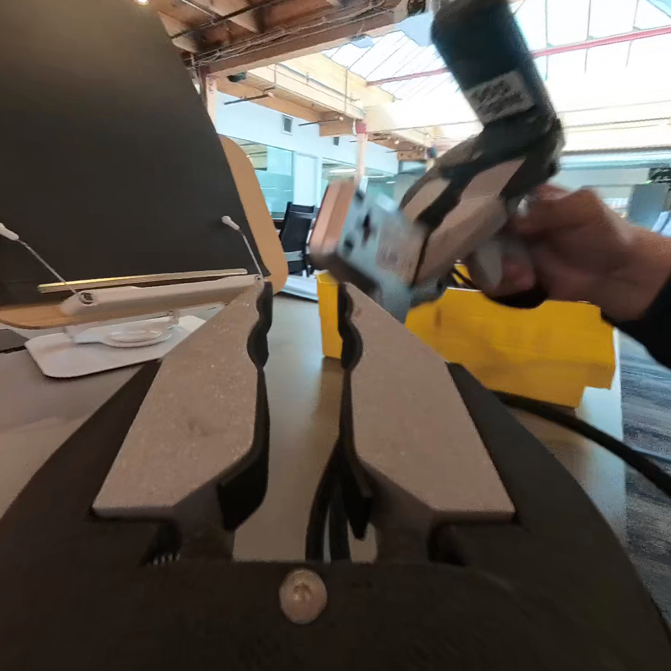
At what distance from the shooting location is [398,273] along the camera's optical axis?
0.635 ft

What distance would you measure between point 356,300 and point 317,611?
0.081m

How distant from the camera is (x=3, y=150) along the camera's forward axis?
325 mm

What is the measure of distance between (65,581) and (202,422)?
31 mm

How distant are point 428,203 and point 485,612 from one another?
0.775 ft

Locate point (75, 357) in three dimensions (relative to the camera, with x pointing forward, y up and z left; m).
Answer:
(0.426, -0.025, 0.296)

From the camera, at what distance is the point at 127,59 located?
1.529 feet

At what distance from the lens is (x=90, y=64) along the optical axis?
0.424 m

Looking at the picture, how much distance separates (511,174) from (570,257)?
89 mm

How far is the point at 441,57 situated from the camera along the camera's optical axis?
0.253 metres

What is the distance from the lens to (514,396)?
1.317 ft

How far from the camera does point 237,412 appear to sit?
80 millimetres

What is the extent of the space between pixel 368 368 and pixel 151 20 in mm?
693

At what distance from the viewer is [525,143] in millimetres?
240

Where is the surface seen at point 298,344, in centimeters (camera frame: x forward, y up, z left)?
(52.7, -1.2, 5.2)

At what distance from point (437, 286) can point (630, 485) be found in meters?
1.756

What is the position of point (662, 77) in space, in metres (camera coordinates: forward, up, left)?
(5.205, 3.274, -4.117)

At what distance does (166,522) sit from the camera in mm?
62
